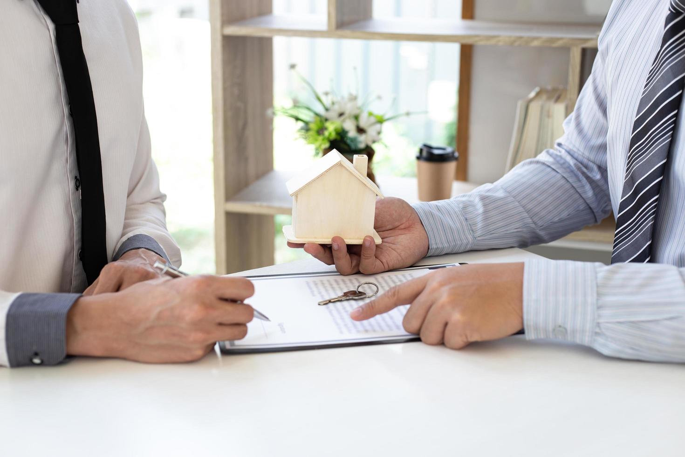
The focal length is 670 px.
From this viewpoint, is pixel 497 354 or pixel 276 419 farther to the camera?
pixel 497 354

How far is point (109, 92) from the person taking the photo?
1087 mm

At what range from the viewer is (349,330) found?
34.1 inches

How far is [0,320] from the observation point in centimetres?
76

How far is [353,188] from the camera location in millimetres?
1023

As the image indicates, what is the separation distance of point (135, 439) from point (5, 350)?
224 millimetres

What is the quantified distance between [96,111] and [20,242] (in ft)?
0.77

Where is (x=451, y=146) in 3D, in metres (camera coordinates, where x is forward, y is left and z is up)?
(3.13, -0.51, 0.38)

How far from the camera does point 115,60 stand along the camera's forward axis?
111 centimetres

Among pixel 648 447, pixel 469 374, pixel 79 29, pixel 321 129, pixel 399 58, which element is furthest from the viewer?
pixel 399 58

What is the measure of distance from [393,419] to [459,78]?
6.05 feet

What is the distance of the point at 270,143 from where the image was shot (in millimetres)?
2479

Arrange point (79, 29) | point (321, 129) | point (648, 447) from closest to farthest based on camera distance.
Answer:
1. point (648, 447)
2. point (79, 29)
3. point (321, 129)

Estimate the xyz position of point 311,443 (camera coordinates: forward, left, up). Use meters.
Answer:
(0.64, 0.03, -0.21)

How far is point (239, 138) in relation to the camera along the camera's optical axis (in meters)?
2.20

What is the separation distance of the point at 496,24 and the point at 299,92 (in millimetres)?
1362

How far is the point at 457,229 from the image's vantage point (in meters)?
1.15

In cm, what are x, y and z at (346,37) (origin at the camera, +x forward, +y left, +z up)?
(198, -1, 57)

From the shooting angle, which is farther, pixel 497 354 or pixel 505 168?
pixel 505 168

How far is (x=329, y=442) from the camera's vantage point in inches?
25.5

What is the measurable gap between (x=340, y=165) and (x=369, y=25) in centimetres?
122

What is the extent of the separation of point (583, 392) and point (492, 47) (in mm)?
1704

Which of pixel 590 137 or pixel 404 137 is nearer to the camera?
pixel 590 137
